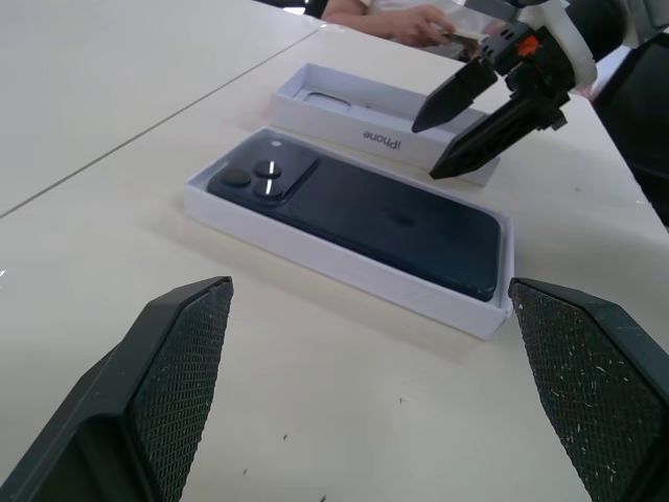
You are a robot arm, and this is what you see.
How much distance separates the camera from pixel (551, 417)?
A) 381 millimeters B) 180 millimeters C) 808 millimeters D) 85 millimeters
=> D
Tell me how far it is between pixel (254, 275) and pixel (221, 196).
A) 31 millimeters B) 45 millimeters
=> B
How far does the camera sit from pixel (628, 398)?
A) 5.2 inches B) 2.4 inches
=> B
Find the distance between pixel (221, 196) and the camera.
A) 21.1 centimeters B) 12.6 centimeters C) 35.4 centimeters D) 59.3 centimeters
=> A
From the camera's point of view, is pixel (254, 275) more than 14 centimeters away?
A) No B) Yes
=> B
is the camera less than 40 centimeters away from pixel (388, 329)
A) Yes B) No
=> A
